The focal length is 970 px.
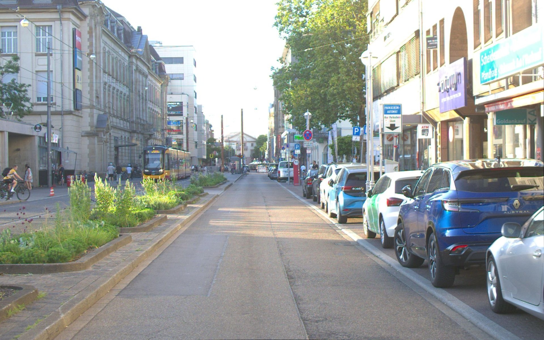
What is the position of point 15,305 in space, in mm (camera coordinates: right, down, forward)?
(-2515, 1356, 9574)

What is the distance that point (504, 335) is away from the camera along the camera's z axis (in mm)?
9100

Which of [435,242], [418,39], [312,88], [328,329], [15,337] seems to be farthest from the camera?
[312,88]

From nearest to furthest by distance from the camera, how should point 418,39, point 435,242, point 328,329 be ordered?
point 328,329 < point 435,242 < point 418,39

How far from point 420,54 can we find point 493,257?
3107cm

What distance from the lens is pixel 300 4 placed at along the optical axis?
246ft

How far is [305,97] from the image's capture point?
2728 inches

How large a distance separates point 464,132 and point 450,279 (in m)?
27.2

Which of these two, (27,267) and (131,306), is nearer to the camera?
(131,306)

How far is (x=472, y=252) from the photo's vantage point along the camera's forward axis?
11.6 meters

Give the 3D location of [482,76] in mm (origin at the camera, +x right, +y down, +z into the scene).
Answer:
(6500, -2732, 29727)

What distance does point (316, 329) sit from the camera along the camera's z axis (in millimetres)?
9539

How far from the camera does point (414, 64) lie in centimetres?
4238

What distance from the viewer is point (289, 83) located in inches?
2925

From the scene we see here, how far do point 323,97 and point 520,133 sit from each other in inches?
1634

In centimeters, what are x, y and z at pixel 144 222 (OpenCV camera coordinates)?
(-285, 126, 2199)

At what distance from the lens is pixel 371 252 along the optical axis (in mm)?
18518

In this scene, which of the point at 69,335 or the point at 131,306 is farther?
the point at 131,306

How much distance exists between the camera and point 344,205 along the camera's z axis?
2673cm

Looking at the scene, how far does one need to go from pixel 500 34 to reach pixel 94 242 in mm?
16241

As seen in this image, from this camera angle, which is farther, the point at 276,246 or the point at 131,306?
the point at 276,246

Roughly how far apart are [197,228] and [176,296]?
12619mm

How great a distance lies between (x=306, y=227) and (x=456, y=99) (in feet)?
30.1
